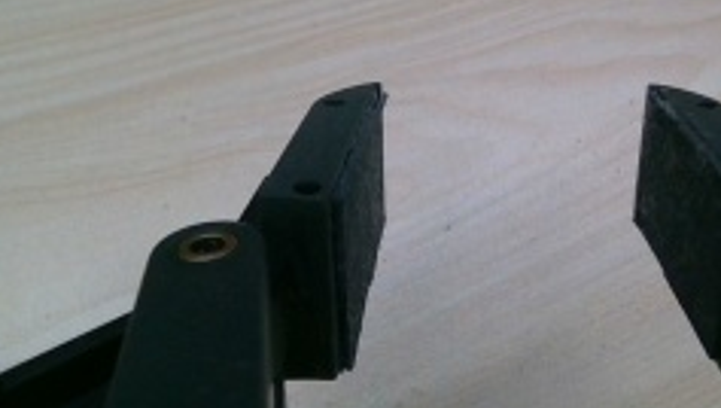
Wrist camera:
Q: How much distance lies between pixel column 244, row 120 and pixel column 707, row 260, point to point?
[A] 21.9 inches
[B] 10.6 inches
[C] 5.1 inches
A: C
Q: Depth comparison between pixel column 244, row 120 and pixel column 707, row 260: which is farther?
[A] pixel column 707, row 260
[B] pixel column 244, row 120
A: B
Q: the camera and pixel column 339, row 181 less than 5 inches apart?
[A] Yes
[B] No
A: A
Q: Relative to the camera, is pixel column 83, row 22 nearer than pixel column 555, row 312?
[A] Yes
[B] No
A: B
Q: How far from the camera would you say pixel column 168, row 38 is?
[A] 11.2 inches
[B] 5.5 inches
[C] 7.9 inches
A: C
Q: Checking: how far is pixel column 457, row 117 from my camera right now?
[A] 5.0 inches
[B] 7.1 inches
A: B
